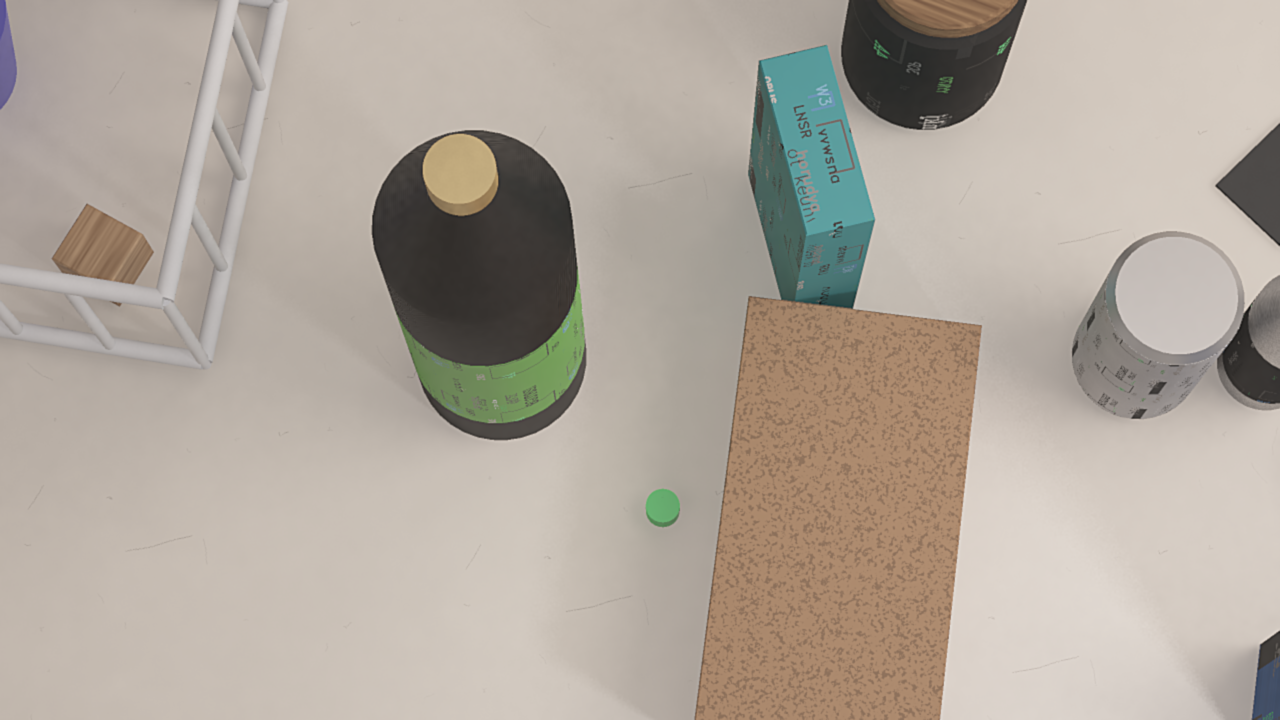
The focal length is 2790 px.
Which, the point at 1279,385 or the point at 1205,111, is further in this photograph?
the point at 1205,111

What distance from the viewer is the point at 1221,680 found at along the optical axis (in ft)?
4.586

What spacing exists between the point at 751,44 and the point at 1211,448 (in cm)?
32.1

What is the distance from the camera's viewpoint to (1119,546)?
1415 mm

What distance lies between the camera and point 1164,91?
4.840ft

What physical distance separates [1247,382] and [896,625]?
8.79 inches

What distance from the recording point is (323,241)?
1.458 m

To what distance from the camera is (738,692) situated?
4.380 ft

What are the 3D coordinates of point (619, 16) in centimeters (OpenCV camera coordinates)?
(-1.1, -18.3, 148.8)

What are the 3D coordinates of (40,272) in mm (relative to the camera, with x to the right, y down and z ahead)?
(-284, -42, 1323)

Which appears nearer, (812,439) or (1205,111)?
(812,439)

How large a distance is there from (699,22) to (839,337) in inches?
8.34

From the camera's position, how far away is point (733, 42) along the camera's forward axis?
1.484 meters

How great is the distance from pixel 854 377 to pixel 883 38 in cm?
16.7

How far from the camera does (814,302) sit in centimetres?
139.9

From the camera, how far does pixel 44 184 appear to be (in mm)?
1467

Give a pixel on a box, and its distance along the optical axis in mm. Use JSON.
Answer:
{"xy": [808, 180], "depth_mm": 1285}

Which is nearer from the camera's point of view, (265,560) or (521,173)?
(521,173)

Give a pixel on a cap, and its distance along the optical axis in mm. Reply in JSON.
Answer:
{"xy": [662, 507], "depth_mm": 1408}
